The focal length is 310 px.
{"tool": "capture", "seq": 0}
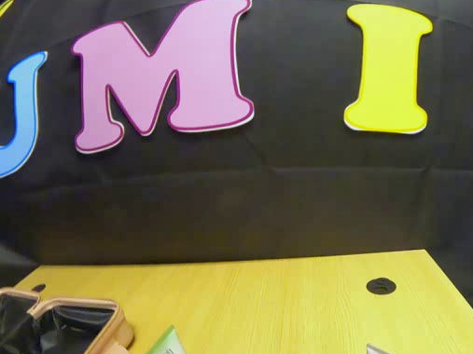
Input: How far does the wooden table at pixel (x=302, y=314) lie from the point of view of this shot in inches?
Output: Somewhere near 16.7 in.
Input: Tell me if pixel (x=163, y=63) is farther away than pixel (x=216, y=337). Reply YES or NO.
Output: YES
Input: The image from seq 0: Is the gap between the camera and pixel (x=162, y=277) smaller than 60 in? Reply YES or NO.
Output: YES
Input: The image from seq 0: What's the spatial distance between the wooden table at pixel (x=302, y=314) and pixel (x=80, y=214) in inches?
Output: The distance is about 21.4 in.
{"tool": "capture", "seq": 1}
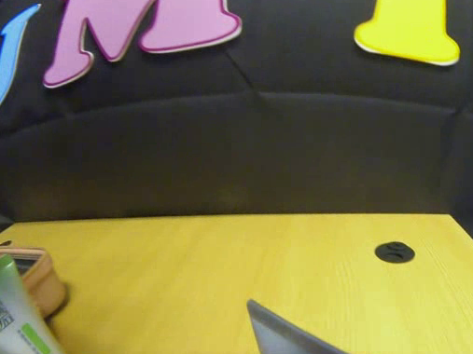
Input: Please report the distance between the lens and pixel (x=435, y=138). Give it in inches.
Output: I'd say 15.4 in.
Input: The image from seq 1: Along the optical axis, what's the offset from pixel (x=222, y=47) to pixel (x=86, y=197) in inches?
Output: 6.6 in more distance.
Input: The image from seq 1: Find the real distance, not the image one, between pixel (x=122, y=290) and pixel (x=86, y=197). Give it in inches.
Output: Approximately 11.7 in.
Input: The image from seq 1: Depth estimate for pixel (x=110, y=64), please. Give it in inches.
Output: It's 16.9 in away.
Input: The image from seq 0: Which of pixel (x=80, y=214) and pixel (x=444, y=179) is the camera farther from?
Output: My answer is pixel (x=80, y=214).
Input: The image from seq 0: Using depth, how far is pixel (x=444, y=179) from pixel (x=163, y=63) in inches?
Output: Somewhere around 23.7 in.
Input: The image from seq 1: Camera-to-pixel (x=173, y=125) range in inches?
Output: Pixel (x=173, y=125) sits about 18.3 in away.
